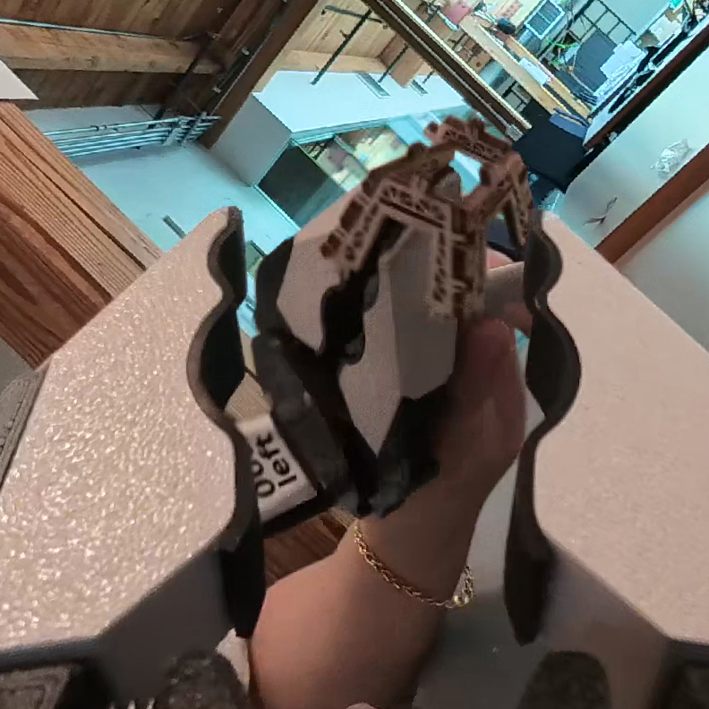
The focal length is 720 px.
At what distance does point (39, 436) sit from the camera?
8.4cm

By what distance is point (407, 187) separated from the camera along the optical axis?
143mm

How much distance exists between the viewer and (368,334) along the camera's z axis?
200mm

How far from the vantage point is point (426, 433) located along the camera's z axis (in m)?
0.212

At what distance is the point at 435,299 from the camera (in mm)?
161

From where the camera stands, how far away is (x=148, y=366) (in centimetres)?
9.3

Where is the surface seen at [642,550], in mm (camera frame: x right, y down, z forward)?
(28, 18, 71)

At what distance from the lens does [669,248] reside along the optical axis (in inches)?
23.63

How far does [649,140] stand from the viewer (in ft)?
3.584

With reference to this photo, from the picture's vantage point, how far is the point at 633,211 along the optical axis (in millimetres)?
732
